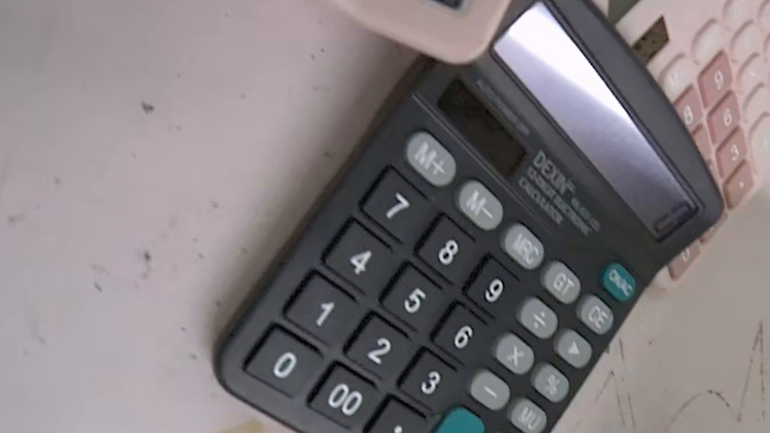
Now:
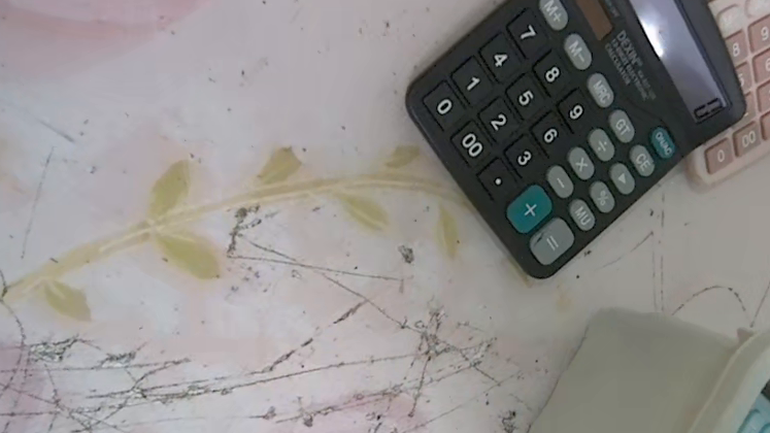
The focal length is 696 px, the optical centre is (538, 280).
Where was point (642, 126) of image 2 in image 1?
[589, 271]
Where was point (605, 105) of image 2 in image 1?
[534, 265]
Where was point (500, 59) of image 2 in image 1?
[360, 260]
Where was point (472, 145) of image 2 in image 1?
[345, 400]
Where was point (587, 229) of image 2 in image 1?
[537, 431]
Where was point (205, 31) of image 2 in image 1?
out of view
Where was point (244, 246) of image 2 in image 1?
out of view
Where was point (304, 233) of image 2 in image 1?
out of view
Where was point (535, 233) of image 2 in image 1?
out of view
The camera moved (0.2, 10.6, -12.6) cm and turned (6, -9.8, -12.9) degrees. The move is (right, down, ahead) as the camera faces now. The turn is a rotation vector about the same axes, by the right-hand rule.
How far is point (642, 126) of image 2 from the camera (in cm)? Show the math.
Match in image 1: (589, 271)
Lens distortion: small, but non-square pixels can throw off triangulation
Depth ≈ 36.5 cm
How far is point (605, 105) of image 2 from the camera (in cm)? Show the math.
Match in image 1: (534, 265)
Lens distortion: small, but non-square pixels can throw off triangulation
Depth ≈ 35.2 cm
